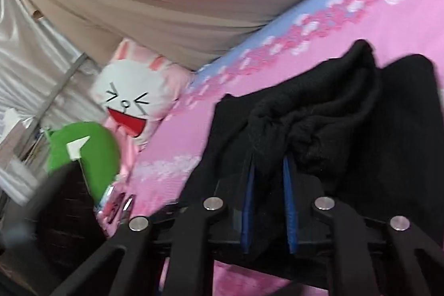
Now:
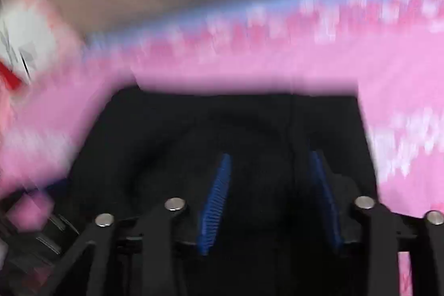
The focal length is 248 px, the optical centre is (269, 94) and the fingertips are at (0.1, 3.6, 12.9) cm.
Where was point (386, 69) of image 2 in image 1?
out of view
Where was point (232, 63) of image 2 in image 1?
[322, 47]
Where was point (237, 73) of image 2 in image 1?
[327, 56]
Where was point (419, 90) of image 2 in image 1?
out of view
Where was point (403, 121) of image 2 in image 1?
out of view
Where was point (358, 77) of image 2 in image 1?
[434, 25]
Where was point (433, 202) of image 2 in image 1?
out of view
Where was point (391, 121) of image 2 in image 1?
out of view
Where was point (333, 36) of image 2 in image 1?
out of view
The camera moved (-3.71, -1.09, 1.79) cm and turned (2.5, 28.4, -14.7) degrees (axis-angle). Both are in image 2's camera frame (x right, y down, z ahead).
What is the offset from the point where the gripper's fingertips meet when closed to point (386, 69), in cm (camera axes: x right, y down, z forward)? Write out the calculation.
Same point in image 1: out of view, so can't triangulate
Depth by eye ~ 27.4 cm
Right of the camera ~ 14.1 cm
Down from the camera ~ -3.0 cm
From the fingertips = (right, down, depth) - fingertips = (14.1, -3.0, 27.4) - (0.1, 3.6, 12.9) = (14.0, -6.6, 14.5) cm
Would the fingertips close on that exact spot? no
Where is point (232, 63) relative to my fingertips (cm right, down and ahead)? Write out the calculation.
Same point in image 1: (322, 47)
Lens distortion: too large to triangulate
Depth by eye ~ 35.9 cm
Right of the camera = (x - centre x) * depth / focal length = (232 - 269) * 35.9 / 248 = -5.4 cm
Down from the camera = (y - centre y) * depth / focal length = (63 - 94) * 35.9 / 248 = -4.5 cm
From the fingertips = (right, down, depth) - fingertips = (-5.4, -4.5, 35.9) - (0.1, 3.6, 12.9) = (-5.5, -8.1, 23.0) cm
Would the fingertips close on that exact spot? no
